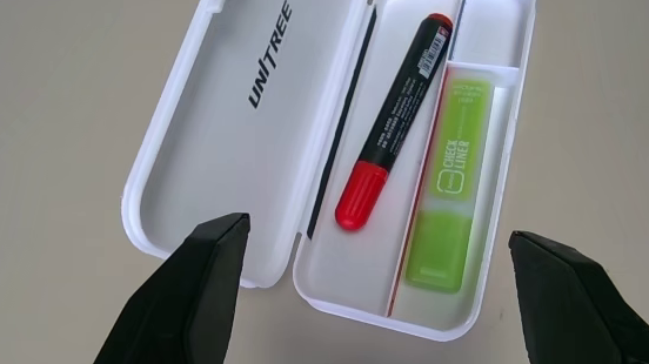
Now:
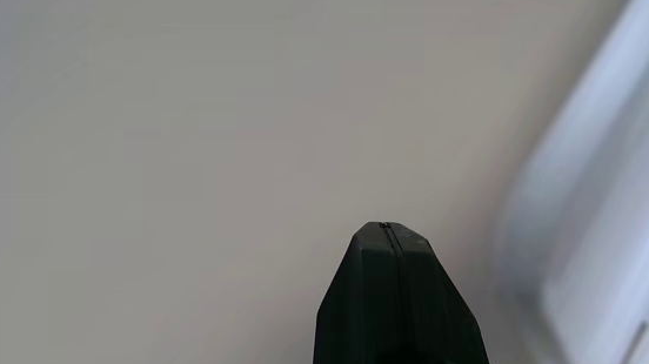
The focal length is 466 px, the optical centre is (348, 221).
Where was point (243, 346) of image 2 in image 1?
[85, 342]
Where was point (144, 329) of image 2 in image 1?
[9, 359]
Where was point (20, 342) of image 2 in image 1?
out of view
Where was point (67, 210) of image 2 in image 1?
out of view
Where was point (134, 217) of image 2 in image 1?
out of view
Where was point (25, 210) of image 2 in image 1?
out of view
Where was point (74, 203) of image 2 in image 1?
out of view
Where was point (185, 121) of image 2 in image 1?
out of view
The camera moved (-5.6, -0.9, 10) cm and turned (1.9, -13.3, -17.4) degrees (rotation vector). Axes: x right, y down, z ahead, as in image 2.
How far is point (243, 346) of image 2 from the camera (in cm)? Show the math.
Match in image 1: (85, 342)
Lens distortion: small
Without the rotation = (85, 342) rotated by (-1.9, 13.3, 17.4) degrees = (188, 284)
Shift in y = 284 - 346 = -62 px
Pixels from centre = 284 - 221 = 63 px
Depth = (focal length × move down - pixels from centre × move ahead) / shift = (466 × (-0.9) - 63 × 10) / (-62) = (-419.4 - 630) / (-62) = -1049.4 / (-62) = 16.9 cm
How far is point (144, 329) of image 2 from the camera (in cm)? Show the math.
Match in image 1: (9, 359)
Lens distortion: small
Without the rotation = (9, 359) rotated by (-1.9, 13.3, 17.4) degrees = (127, 277)
Shift in y = 277 - 329 = -52 px
Pixels from centre = 277 - 221 = 56 px
Depth = (focal length × move down - pixels from centre × move ahead) / shift = (466 × (-0.9) - 56 × 10) / (-52) = (-419.4 - 560) / (-52) = -979.4 / (-52) = 18.8 cm
